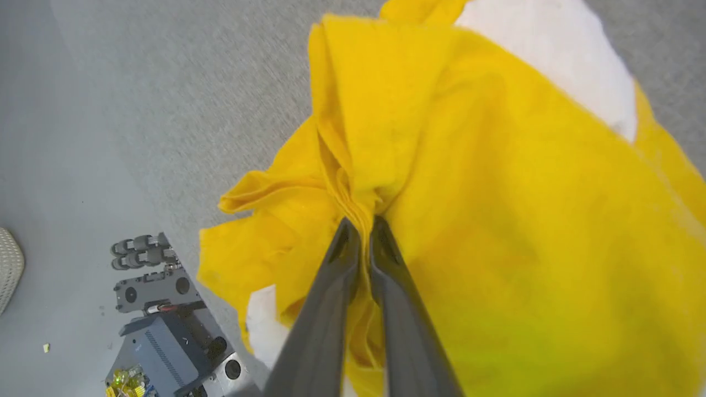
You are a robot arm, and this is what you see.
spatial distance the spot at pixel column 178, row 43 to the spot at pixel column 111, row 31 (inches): 2
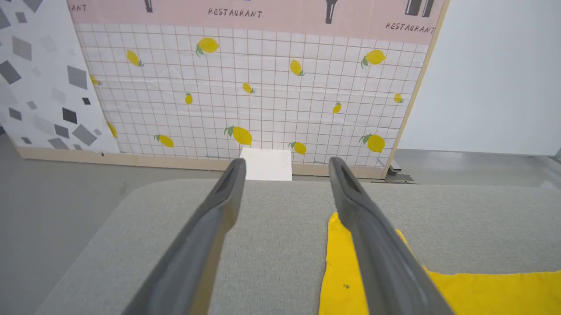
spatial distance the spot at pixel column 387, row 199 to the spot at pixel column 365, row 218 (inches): 16
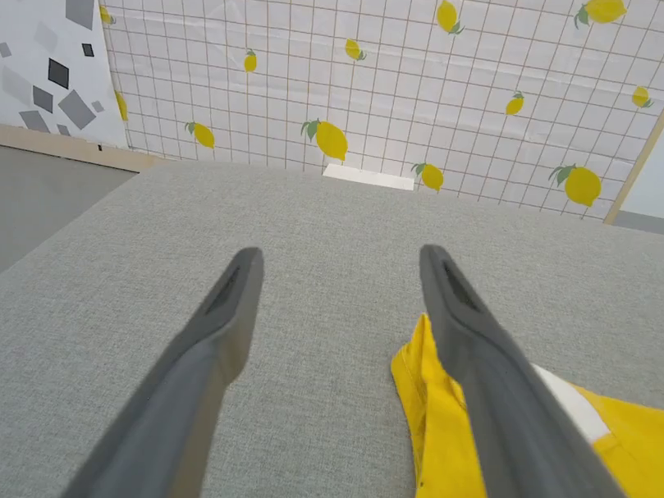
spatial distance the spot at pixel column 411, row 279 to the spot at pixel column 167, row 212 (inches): 10
